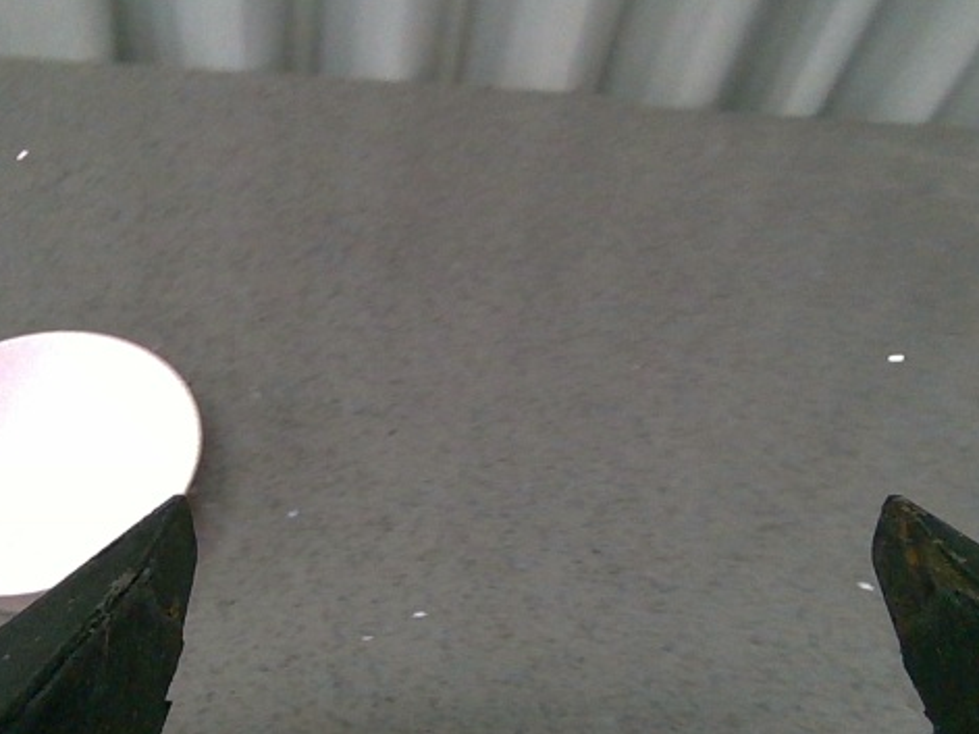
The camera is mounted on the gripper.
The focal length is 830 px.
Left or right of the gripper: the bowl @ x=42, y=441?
left
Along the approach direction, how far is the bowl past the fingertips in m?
approximately 0.223 metres
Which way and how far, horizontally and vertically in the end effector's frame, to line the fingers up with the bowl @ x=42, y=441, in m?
left: 0.195 metres and down: 0.161 metres
